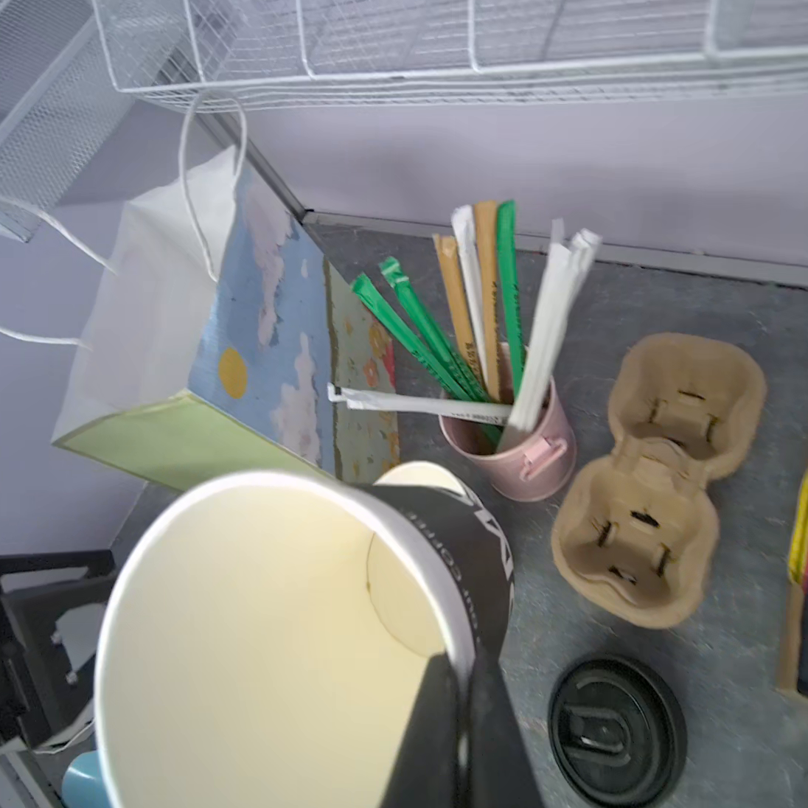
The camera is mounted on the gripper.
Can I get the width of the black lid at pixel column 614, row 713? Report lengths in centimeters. Somewhere near 8.8 centimeters.
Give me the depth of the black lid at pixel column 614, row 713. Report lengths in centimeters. The black lid at pixel column 614, row 713 sits about 33.1 centimeters away.
